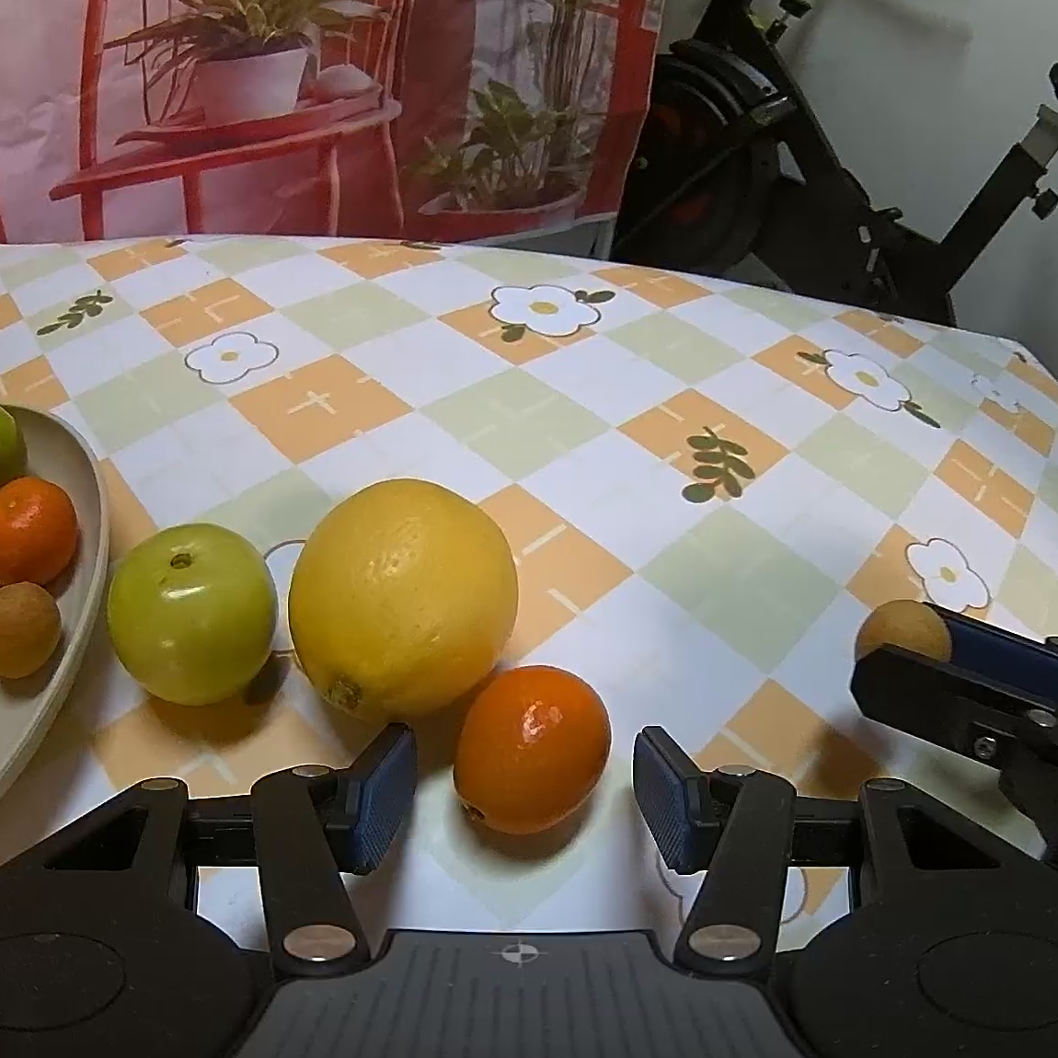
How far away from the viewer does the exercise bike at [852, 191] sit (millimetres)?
812 millimetres
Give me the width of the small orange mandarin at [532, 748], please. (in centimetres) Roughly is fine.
3 centimetres
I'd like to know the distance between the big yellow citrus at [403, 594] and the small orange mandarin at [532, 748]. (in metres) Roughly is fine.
0.04 metres
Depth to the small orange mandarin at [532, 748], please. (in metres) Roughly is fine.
0.14 metres
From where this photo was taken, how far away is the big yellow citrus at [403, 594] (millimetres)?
150 millimetres
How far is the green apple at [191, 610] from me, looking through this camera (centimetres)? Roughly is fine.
15 centimetres
